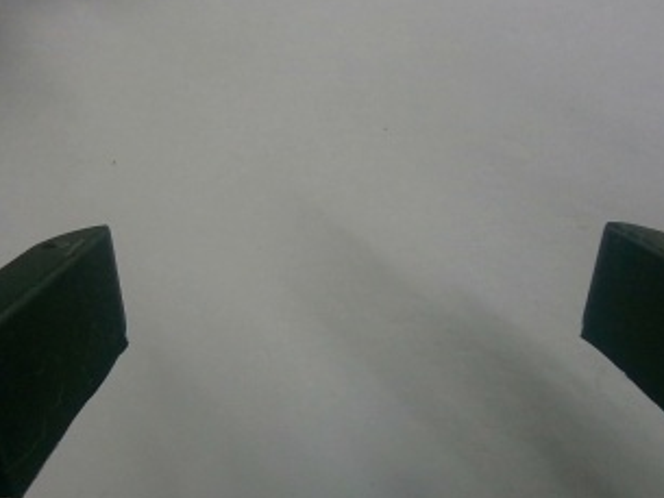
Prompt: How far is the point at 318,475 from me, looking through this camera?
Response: 12.8 centimetres

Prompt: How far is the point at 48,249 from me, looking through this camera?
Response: 7.7 centimetres

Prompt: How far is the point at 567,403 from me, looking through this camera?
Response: 12.1 centimetres

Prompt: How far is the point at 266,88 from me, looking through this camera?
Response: 19.0 centimetres

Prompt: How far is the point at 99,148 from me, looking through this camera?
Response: 19.7 centimetres

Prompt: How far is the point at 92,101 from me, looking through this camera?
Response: 21.1 centimetres

